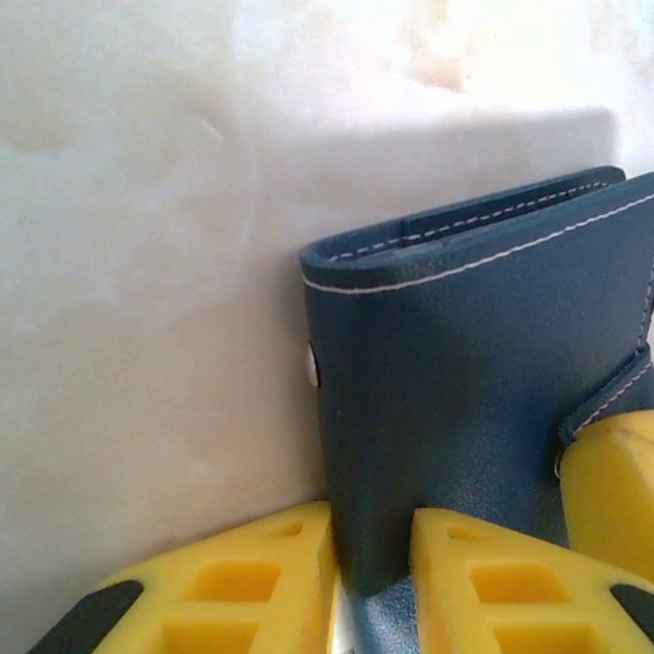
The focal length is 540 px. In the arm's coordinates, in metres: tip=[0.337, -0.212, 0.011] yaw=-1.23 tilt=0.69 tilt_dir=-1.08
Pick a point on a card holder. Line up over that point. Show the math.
Card holder: at (477, 354)
Spot straight below the gripper: (375, 527)
Gap right in the image ≈ 0.010 m
Gap up in the image ≈ 0.034 m
Image right, in the arm's axes = (cos(yaw), sin(yaw)) = (cos(-1.23), sin(-1.23)) = (0.334, -0.942)
Image up, in the arm's axes = (-sin(yaw), cos(yaw)) = (0.942, 0.334)
Move = gap right × image right + gap up × image up = 0.010 × (0.334, -0.942) + 0.034 × (0.942, 0.334) = (0.035, 0.002) m
Goal = tip + move = (0.337, -0.212) + (0.035, 0.002) = (0.372, -0.210) m
Distance to move = √(0.035² + 0.002²) = 0.035 m
Lined up before moving (within 0.02 m)? 0.035 ≥ 0.02, so no
